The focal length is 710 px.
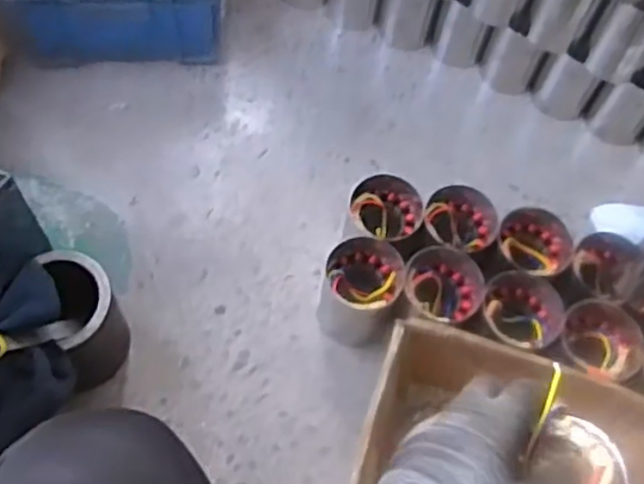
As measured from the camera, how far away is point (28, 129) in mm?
1003

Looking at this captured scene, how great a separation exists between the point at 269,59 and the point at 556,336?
2.030 feet

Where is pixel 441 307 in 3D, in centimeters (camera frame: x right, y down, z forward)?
(14.5, 7.8, 87.3)

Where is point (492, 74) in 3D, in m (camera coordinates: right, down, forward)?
(0.272, -0.266, 1.108)

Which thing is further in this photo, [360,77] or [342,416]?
[360,77]

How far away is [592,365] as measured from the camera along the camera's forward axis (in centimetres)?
82.2

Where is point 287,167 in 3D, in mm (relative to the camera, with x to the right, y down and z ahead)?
(-50, -109, 1027)

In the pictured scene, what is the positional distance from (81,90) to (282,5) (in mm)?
374

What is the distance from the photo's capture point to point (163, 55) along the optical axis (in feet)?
3.46

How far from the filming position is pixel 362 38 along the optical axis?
3.749 ft

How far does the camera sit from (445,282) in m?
0.87

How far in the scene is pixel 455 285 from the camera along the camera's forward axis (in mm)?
869

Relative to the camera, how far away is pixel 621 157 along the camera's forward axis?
110.2cm

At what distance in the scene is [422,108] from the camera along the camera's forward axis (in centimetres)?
110.6

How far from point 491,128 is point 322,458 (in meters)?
0.56

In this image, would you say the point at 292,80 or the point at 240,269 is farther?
the point at 292,80

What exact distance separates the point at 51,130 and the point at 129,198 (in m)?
0.16

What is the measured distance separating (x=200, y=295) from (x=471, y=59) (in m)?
0.57

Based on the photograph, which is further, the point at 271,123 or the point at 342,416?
the point at 271,123

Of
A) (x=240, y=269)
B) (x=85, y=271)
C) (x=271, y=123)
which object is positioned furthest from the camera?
(x=271, y=123)

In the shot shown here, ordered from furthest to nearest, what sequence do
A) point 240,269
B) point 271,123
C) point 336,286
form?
point 271,123, point 240,269, point 336,286

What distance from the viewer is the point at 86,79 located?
1059 millimetres

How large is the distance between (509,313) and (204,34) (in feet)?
1.94
